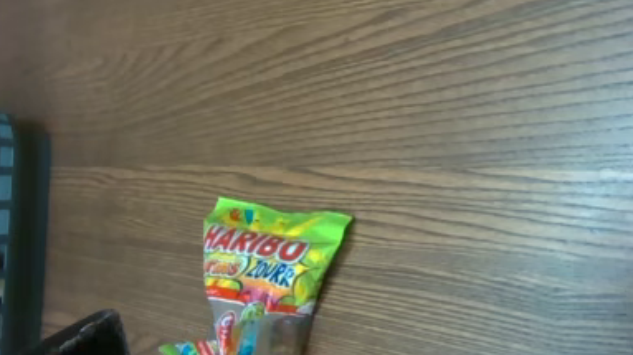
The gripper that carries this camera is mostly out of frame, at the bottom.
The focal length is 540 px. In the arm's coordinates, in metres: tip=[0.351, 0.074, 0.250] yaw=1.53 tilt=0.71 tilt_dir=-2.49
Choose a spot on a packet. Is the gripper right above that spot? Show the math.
Packet: at (268, 246)
Where the gripper would land: (591, 239)
Error right in the picture ≈ -0.226 m
Error up in the picture ≈ -0.013 m
Picture right, in the arm's axes = (cos(yaw), sin(yaw)) = (cos(1.53), sin(1.53)) = (0.041, 0.999)
Picture up, in the arm's axes = (-sin(yaw), cos(yaw)) = (-0.999, 0.041)
Move = error right × picture right + error up × picture up = -0.226 × (0.041, 0.999) + (-0.013) × (-0.999, 0.041) = (0.004, -0.226) m
Goal = tip + move = (0.351, 0.074) + (0.004, -0.226) = (0.355, -0.152) m
Distance to move = √(0.004² + (-0.226)²) = 0.226 m
Lined up (within 0.02 m)? 0.226 ≥ 0.02, so no
